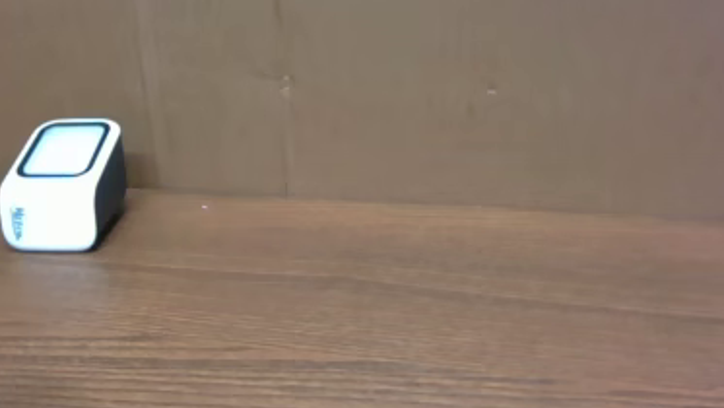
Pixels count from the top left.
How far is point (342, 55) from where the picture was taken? 58.7cm
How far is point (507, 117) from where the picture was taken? 58.7cm
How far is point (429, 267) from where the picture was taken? 51.8cm
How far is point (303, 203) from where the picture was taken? 63.5cm
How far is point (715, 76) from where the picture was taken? 54.8cm
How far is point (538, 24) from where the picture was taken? 55.1cm
